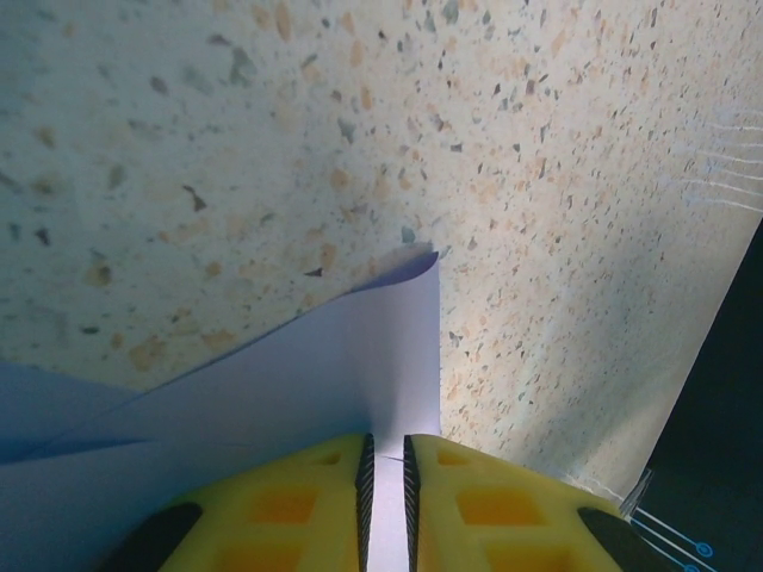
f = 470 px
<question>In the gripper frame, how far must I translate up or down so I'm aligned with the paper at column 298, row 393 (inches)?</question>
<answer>0.9 inches up</answer>
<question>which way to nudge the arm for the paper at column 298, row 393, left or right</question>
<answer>Left</answer>
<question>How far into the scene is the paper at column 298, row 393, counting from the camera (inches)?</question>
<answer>2.9 inches</answer>
